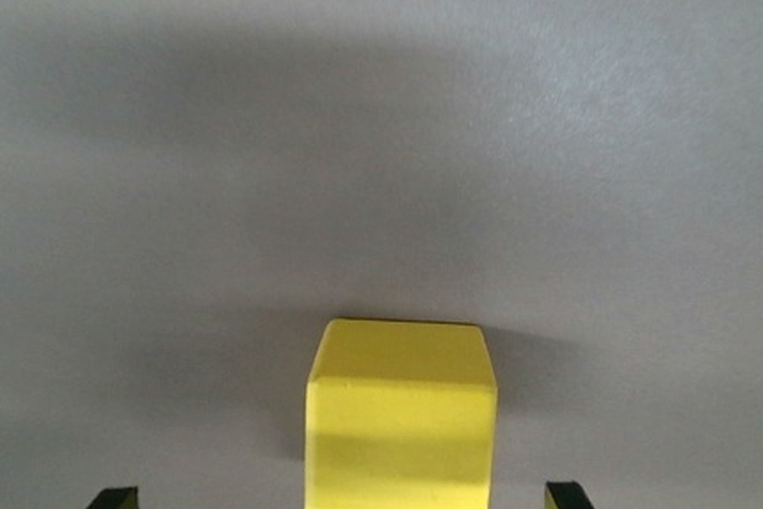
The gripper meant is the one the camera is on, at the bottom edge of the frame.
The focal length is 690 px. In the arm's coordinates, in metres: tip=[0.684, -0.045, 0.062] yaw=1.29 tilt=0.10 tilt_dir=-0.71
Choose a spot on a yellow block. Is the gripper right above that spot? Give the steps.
Yellow block: pixel (402, 390)
Where the gripper would land: (350, 457)
Gap right in the image ≈ 0.014 m
Gap up in the image ≈ 0.019 m
Image right, in the arm's axes = (cos(yaw), sin(yaw)) = (cos(1.29), sin(1.29)) = (0.277, 0.961)
Image up, in the arm's axes = (-sin(yaw), cos(yaw)) = (-0.961, 0.277)
Move = gap right × image right + gap up × image up = 0.014 × (0.277, 0.961) + 0.019 × (-0.961, 0.277) = (-0.014, 0.019) m
Goal = tip + move = (0.684, -0.045) + (-0.014, 0.019) = (0.670, -0.026) m
Distance to move = √((-0.014)² + 0.019²) = 0.024 m
Lined up (within 0.02 m)? 0.024 ≥ 0.02, so no
